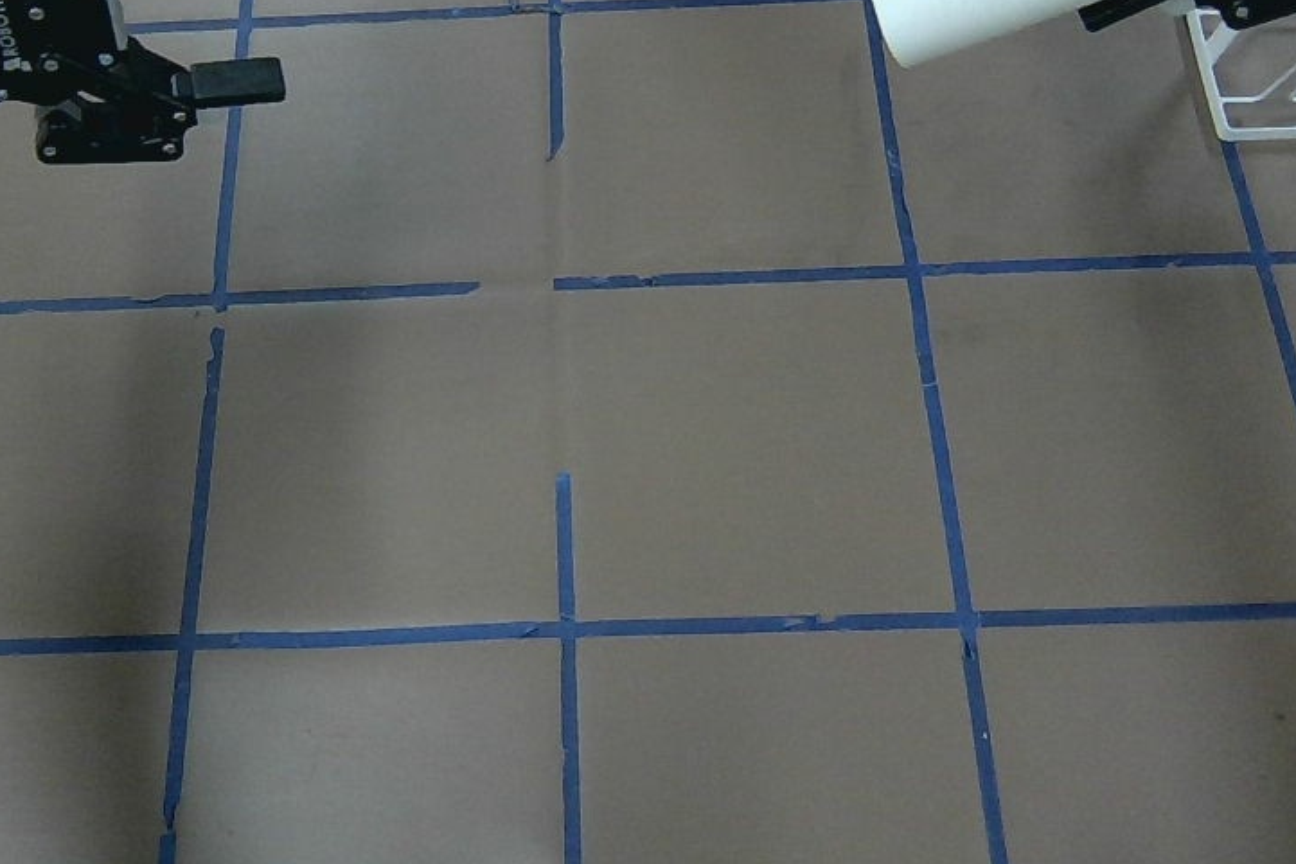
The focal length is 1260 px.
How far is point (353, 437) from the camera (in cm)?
84.4
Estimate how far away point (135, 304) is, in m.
0.900
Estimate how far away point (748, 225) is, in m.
0.897
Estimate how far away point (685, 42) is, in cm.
96.0
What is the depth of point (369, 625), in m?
0.793
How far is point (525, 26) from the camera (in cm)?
97.9
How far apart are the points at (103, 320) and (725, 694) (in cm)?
49.8
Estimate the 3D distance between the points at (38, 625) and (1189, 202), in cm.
82.8
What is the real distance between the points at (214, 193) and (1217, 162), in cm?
72.8
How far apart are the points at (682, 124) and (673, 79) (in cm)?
3.8
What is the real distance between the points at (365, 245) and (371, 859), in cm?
40.6
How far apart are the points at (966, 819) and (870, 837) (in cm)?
5.7
